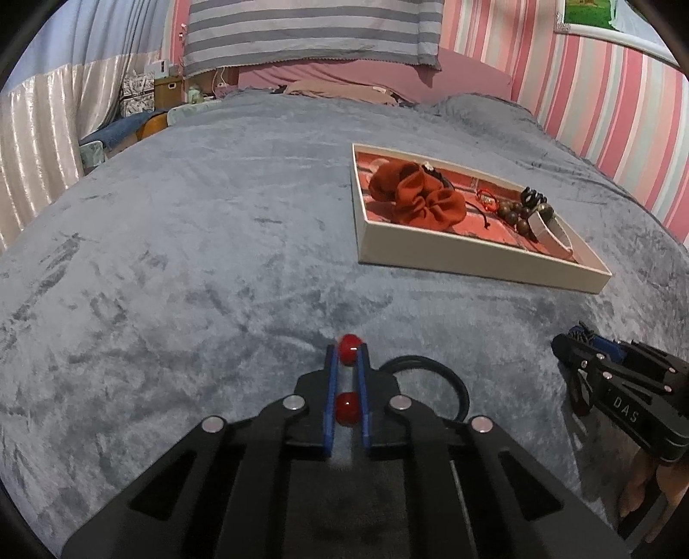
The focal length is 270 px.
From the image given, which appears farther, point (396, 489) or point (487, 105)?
point (487, 105)

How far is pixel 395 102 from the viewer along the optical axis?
1309 mm

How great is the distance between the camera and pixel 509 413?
11.8 cm

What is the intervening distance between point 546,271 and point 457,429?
0.212 metres

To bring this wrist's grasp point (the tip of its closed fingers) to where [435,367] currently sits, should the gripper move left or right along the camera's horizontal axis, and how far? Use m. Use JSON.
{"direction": "right", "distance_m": 0.051}

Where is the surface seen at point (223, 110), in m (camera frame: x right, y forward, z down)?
(-0.427, 0.715, -0.603)

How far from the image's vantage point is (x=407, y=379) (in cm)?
13.3

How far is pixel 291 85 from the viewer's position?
126.0 cm

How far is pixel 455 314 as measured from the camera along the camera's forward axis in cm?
17.1

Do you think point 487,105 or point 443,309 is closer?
point 443,309

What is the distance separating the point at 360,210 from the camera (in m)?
0.197

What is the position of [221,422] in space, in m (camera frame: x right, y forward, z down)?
(-0.036, 0.063, 0.041)

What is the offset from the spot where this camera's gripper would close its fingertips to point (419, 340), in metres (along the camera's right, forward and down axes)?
(0.045, 0.022, 0.000)

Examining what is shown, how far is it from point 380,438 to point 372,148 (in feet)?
1.227

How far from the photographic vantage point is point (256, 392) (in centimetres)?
11.7

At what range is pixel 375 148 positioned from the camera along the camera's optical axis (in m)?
0.352

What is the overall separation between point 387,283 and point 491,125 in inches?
48.94

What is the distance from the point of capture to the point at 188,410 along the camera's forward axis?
102mm

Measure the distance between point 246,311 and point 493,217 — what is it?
0.320 m

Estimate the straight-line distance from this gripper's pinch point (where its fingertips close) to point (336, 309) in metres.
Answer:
0.036

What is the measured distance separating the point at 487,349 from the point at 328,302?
10.8 cm

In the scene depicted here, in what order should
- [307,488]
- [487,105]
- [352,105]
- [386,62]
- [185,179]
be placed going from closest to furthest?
[307,488] → [185,179] → [352,105] → [487,105] → [386,62]

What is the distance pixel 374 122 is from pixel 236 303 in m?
0.752

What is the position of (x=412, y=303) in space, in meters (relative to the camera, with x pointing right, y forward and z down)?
(0.045, 0.173, 0.015)

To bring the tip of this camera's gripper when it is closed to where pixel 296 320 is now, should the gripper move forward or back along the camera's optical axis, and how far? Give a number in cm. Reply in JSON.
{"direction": "forward", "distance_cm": 2.1}

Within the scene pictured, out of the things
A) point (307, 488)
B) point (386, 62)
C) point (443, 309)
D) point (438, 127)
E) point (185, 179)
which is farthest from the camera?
point (386, 62)

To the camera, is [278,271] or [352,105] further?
[352,105]
